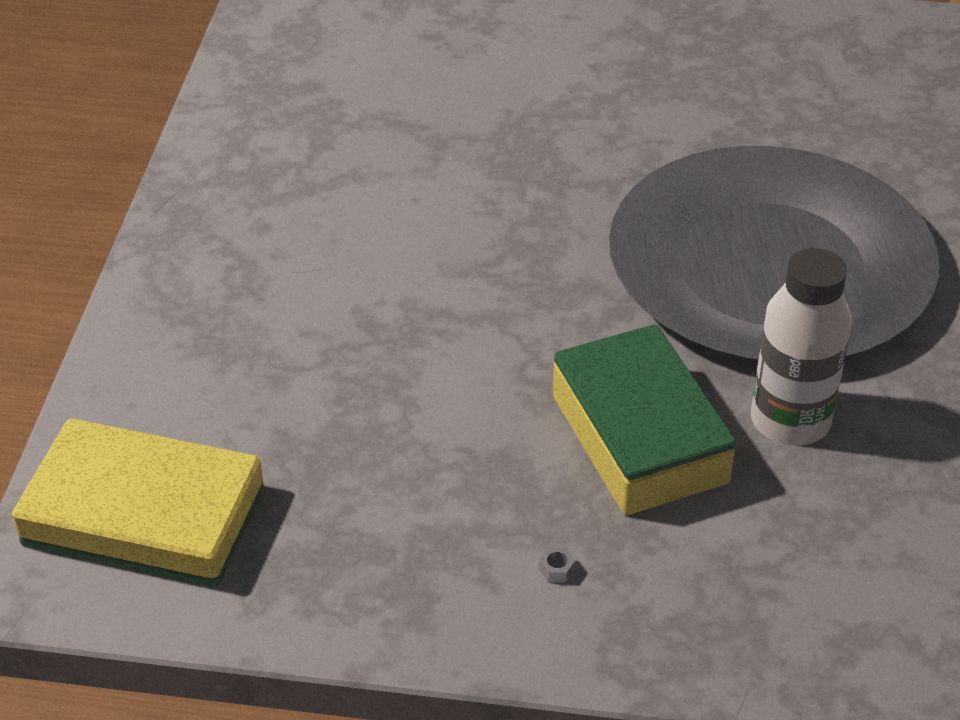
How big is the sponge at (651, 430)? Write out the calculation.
Actual span ~ 10.3 cm
Edges: (598, 340), (690, 495)
Apparent span = sqrt((690 - 598)**2 + (495 - 340)**2) = 180 px
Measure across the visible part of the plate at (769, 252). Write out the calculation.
Actual span ~ 19.6 cm
Edges: (610, 252), (937, 252)
Apparent span = 937 - 610 = 327 px
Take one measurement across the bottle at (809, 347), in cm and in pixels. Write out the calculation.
Actual span ~ 4.4 cm
Edges: (762, 338), (845, 354)
Apparent span = sqrt((845 - 762)**2 + (354 - 338)**2) = 85 px
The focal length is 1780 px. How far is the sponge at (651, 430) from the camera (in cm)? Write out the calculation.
Depth = focal length * actual span / apparent span = 1780 * 10.3 / 180 = 101.9 cm
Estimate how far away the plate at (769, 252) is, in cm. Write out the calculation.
Depth = focal length * actual span / apparent span = 1780 * 19.6 / 327 = 106.7 cm
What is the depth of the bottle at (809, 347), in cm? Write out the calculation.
Depth = focal length * actual span / apparent span = 1780 * 4.4 / 85 = 92.1 cm
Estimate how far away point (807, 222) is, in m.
1.108
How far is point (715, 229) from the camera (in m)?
1.103
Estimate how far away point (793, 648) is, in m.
0.883
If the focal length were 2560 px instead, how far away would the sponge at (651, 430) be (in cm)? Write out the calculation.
Depth = focal length * actual span / apparent span = 2560 * 10.3 / 180 = 146.5 cm
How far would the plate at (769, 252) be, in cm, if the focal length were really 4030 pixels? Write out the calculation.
Depth = focal length * actual span / apparent span = 4030 * 19.6 / 327 = 241.6 cm
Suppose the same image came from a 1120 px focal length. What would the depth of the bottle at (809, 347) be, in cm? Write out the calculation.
Depth = focal length * actual span / apparent span = 1120 * 4.4 / 85 = 58.0 cm
